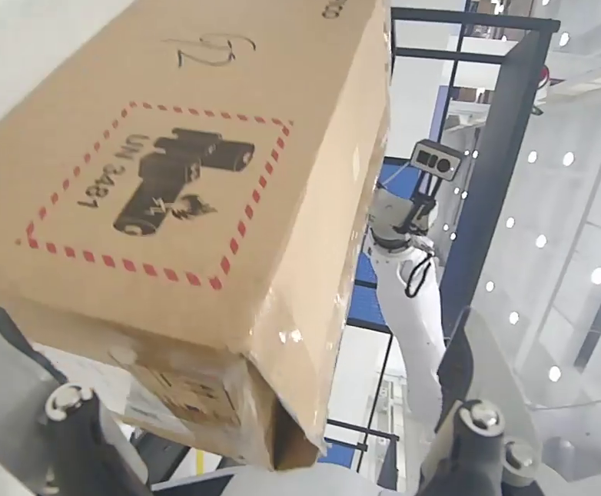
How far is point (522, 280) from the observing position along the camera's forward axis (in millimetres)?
5751

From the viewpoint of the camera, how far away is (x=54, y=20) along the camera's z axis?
0.193 metres

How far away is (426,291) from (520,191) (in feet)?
20.344

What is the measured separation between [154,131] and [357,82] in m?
0.118

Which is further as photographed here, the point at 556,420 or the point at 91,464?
the point at 556,420

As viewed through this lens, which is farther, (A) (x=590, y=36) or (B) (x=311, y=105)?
(A) (x=590, y=36)

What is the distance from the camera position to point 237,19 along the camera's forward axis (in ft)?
0.774

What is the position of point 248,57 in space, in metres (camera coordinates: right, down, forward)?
(-0.028, -0.103, 0.209)

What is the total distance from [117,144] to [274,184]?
7.3 cm

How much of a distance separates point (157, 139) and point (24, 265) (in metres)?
0.076

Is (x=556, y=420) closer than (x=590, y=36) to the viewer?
Yes

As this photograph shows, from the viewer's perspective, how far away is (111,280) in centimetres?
11.9

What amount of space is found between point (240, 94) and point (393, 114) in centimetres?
297.3

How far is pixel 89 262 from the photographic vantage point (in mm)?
123

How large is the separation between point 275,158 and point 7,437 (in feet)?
0.422

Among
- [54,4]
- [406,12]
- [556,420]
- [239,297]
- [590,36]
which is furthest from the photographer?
[590,36]

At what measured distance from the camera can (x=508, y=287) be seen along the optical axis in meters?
5.818

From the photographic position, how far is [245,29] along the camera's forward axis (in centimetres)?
22.8

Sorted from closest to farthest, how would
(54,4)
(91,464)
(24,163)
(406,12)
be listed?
(91,464) → (24,163) → (54,4) → (406,12)

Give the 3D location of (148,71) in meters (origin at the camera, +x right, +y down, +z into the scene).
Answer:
(-0.080, -0.092, 0.198)

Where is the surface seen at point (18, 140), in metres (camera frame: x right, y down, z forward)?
(-0.126, -0.049, 0.161)

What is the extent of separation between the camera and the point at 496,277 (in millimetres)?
5882

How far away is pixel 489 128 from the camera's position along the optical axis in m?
1.072
